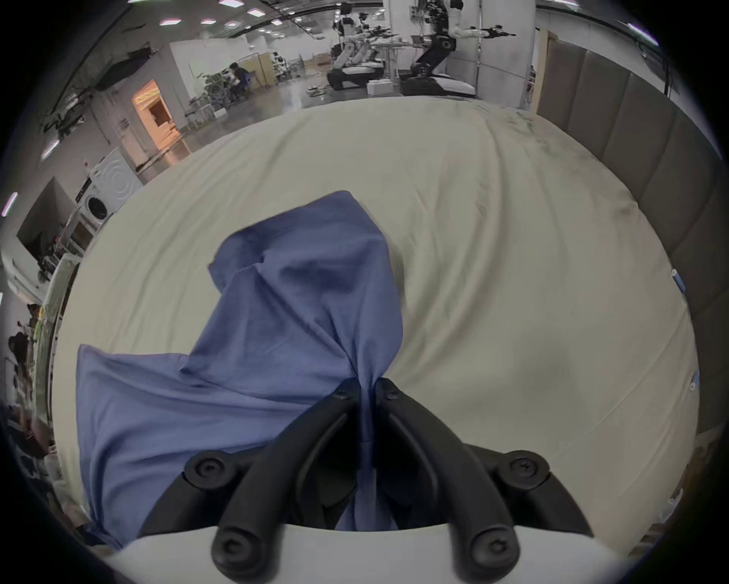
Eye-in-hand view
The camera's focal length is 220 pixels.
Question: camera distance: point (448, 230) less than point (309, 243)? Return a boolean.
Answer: false

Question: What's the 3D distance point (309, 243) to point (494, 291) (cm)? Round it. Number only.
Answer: 14

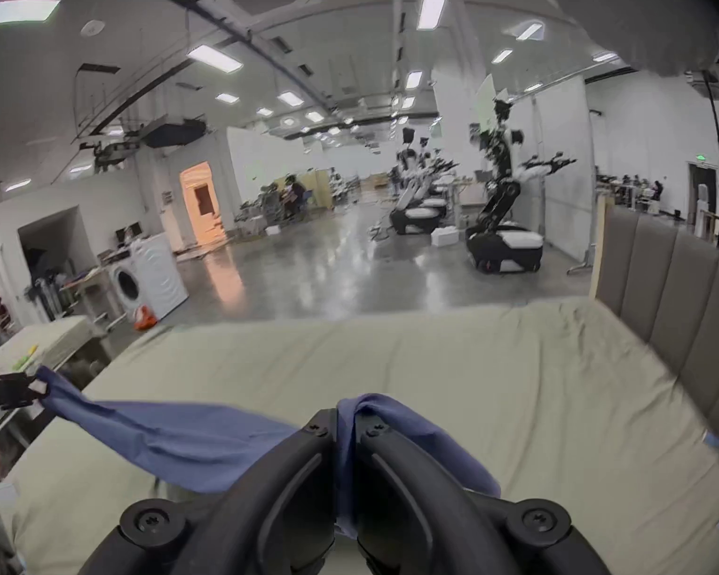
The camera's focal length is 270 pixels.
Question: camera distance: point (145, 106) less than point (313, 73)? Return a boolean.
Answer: true

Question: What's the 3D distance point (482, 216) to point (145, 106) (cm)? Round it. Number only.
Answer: 861

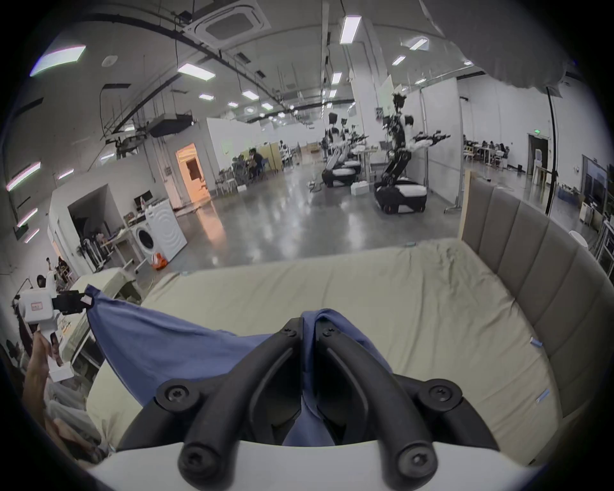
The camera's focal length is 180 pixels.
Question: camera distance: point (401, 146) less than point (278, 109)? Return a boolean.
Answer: true

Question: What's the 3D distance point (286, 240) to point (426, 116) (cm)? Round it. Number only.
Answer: 294

